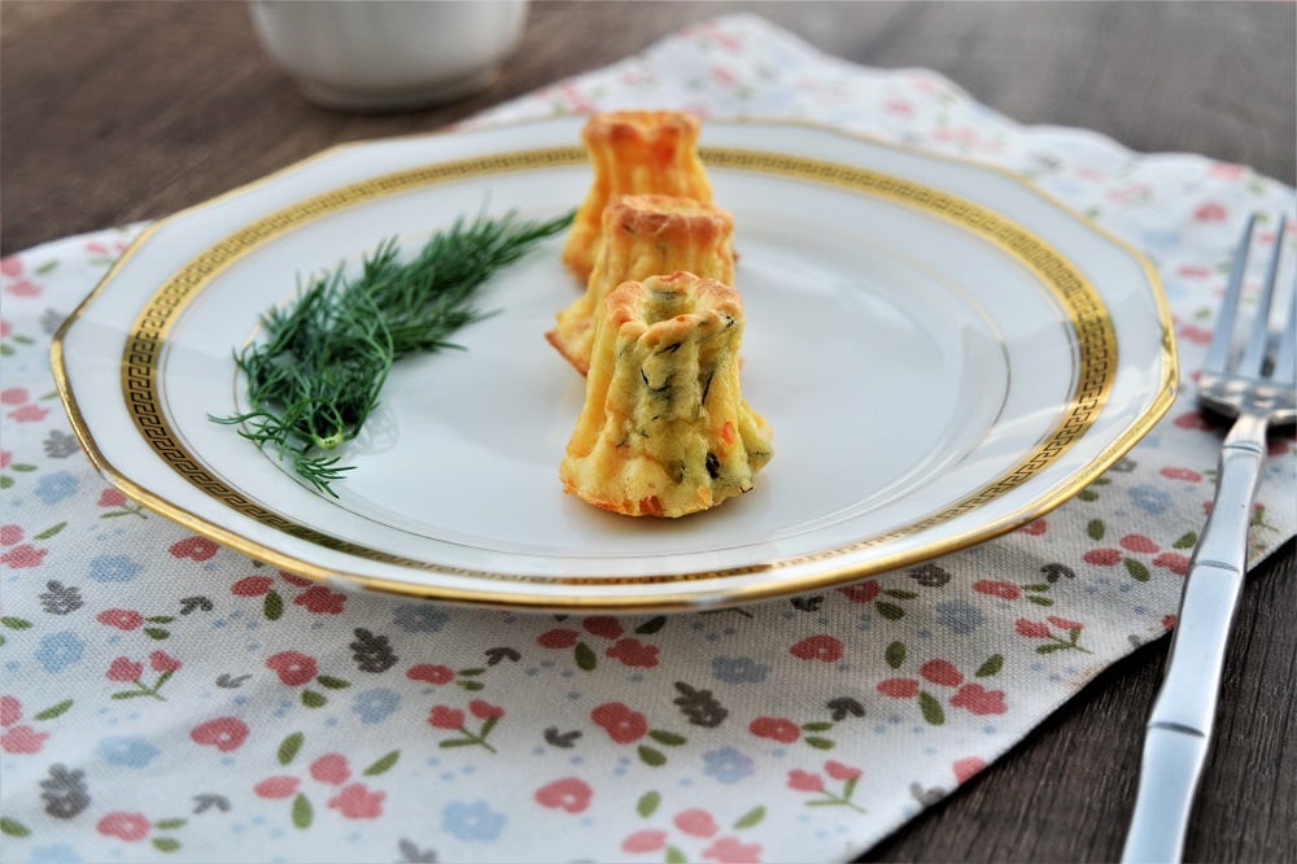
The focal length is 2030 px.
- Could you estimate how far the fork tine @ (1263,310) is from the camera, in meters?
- 0.390 meters
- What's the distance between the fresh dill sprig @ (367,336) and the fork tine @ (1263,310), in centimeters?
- 17.0 centimeters
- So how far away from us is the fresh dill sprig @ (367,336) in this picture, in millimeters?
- 372 millimeters
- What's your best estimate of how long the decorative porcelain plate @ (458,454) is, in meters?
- 0.199 meters
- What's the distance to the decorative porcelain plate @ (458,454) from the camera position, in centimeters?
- 35.1 centimeters
